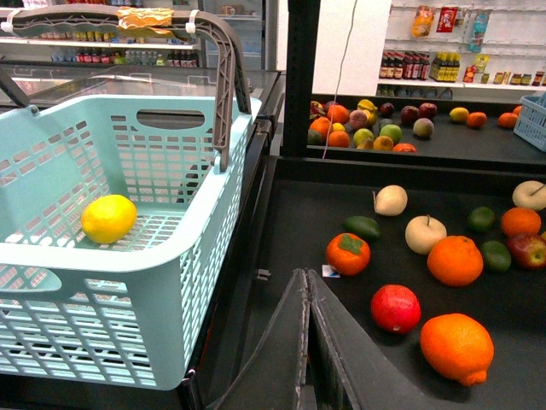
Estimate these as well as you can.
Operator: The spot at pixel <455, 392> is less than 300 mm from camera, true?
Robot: No.
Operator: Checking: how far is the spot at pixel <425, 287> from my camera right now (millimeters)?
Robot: 656 mm.
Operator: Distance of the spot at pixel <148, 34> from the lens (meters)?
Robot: 0.287 m.
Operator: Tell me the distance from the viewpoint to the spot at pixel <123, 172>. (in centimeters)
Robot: 55.3 cm.
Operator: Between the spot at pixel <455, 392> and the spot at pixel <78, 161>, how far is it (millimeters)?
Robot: 629 mm.
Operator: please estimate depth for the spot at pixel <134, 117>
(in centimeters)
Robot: 51.3 cm.
